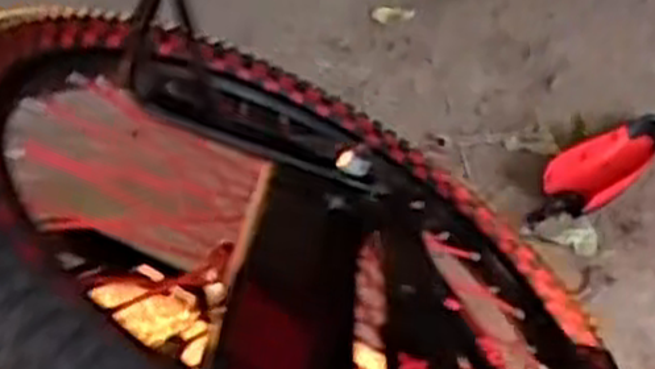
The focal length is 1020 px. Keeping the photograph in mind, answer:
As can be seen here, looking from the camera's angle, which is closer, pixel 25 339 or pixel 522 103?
pixel 25 339

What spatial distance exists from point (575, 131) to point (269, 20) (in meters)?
0.490

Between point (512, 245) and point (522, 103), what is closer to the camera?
point (512, 245)

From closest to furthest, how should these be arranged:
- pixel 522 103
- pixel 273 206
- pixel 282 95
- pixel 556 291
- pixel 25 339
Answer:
pixel 25 339, pixel 273 206, pixel 556 291, pixel 282 95, pixel 522 103

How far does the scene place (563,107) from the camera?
4.604 feet

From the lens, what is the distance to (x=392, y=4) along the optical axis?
5.304 feet

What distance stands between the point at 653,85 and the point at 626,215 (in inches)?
11.37

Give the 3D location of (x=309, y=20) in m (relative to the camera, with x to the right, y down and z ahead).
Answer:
(-0.028, -0.254, 1.575)

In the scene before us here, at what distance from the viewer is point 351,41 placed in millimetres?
1434

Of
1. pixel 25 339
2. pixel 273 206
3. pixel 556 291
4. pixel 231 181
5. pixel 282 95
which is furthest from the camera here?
pixel 282 95

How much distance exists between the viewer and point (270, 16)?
1542 mm

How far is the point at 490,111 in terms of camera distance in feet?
4.661

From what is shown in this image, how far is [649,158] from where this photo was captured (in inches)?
50.34

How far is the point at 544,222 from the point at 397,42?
1.239 feet

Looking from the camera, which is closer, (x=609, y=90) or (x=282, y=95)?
(x=282, y=95)

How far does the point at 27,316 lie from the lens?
17.69 inches

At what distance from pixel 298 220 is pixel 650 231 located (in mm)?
726

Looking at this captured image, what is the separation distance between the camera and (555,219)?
122.0cm

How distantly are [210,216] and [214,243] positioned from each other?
21 millimetres

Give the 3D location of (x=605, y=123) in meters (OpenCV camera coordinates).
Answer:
(0.379, -0.083, 1.366)

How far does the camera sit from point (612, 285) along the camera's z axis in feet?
3.750

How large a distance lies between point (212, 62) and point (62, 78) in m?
0.153

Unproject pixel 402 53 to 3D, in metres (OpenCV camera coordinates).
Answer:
(0.107, -0.188, 1.451)
